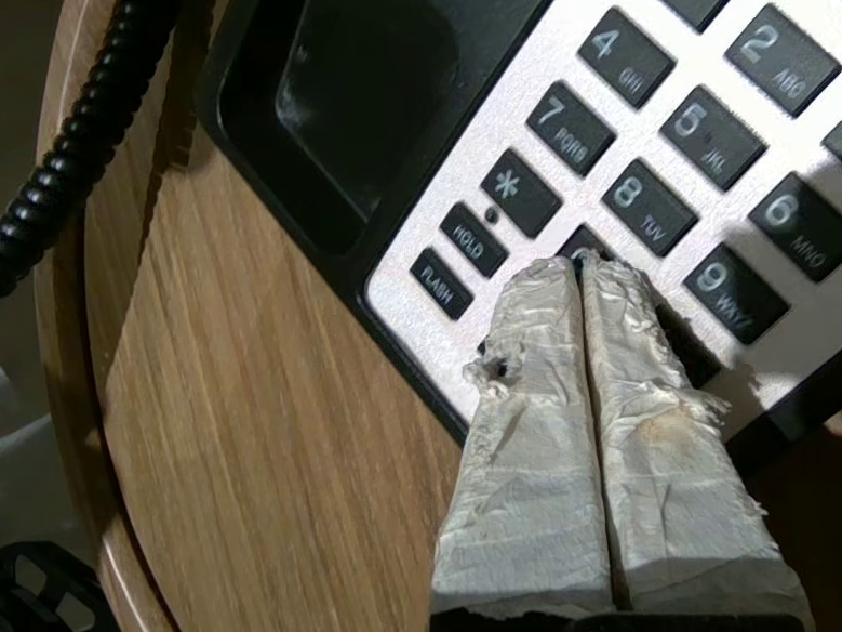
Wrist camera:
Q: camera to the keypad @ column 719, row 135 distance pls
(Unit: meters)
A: 0.110 m, roughly.
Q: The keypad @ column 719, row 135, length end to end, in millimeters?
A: About 15 mm, I think.
